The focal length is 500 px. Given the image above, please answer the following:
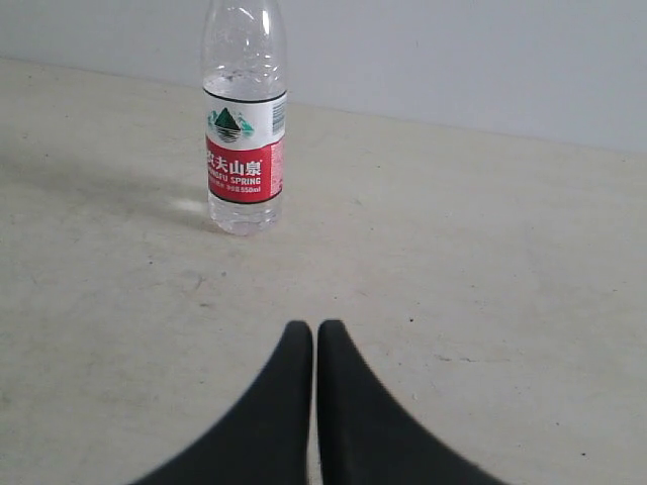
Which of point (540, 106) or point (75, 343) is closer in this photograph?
point (75, 343)

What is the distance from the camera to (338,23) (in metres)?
0.611

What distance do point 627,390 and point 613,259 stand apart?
15.3 cm

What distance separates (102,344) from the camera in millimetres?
332

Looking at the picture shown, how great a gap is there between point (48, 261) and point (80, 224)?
0.160 ft

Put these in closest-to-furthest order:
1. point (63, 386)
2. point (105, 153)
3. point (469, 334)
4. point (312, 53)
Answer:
1. point (63, 386)
2. point (469, 334)
3. point (105, 153)
4. point (312, 53)

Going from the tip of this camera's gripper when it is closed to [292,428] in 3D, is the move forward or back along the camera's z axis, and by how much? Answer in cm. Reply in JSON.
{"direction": "back", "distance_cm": 4.8}

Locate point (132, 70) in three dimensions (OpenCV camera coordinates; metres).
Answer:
(-0.269, -0.216, 0.714)

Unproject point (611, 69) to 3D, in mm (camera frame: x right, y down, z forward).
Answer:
(328, -174, 572)

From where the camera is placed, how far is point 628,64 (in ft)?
1.853

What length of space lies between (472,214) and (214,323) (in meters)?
0.275

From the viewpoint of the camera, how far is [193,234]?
431mm

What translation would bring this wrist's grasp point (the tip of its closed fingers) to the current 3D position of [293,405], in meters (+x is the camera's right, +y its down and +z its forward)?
(-0.004, -0.003, -0.041)

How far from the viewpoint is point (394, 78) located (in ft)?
2.080

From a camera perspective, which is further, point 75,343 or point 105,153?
point 105,153

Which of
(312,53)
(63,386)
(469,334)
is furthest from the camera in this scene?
(312,53)

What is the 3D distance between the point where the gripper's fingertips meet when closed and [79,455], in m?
0.220

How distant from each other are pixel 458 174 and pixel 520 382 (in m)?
0.277

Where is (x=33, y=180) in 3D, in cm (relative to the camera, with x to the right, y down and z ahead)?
(-27.7, -4.0, 48.3)

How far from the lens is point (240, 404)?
0.078m

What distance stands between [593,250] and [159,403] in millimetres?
387

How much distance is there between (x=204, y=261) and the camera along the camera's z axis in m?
0.406

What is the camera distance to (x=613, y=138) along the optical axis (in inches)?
24.38

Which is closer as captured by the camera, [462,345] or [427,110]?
[462,345]

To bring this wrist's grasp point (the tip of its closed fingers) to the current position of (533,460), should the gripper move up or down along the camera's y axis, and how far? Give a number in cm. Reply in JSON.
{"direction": "down", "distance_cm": 10.4}

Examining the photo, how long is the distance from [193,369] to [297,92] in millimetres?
449

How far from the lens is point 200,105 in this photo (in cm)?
65.9
